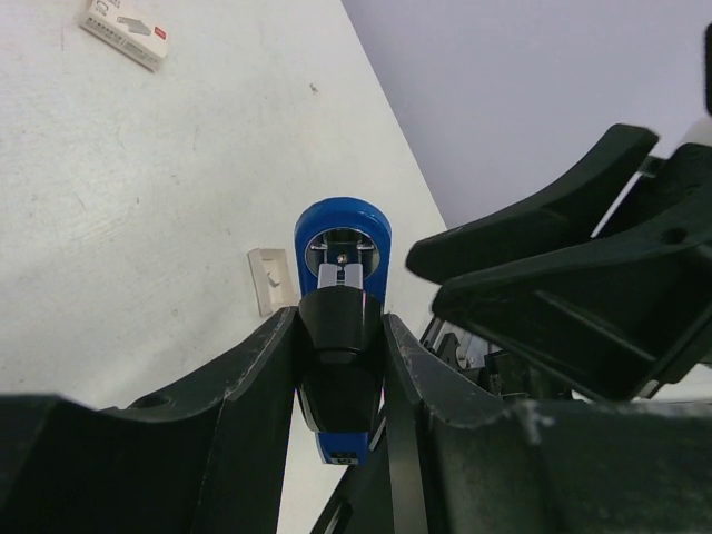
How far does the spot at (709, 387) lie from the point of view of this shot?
0.395 metres.
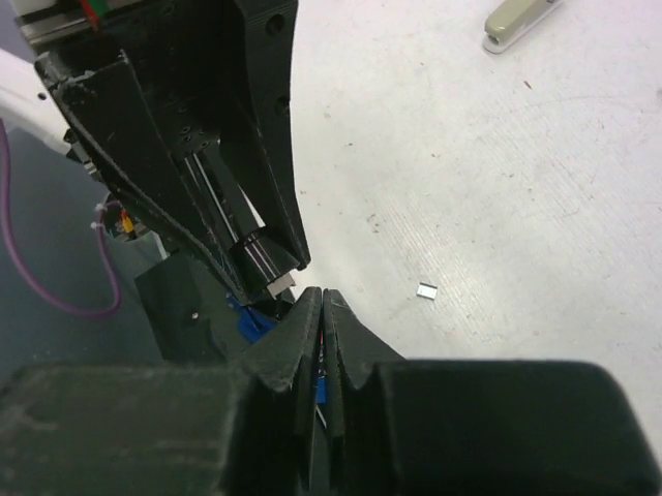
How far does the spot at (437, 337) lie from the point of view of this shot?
0.401 metres.
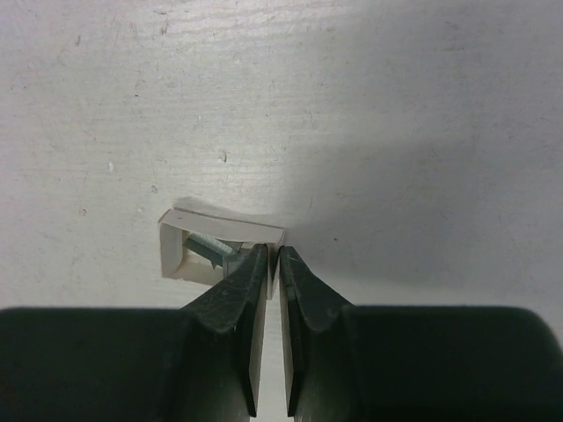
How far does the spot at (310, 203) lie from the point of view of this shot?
0.145 metres.
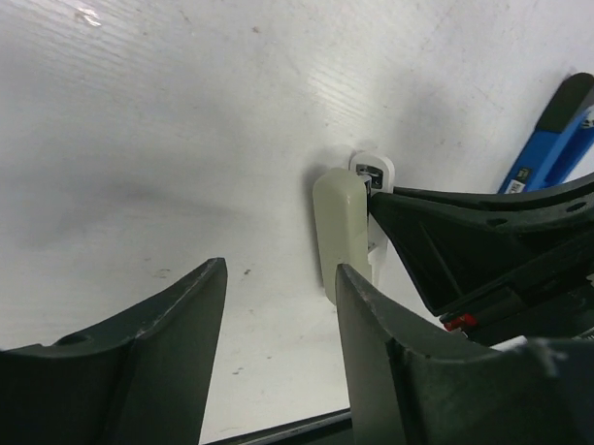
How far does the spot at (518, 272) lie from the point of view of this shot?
0.177 metres.
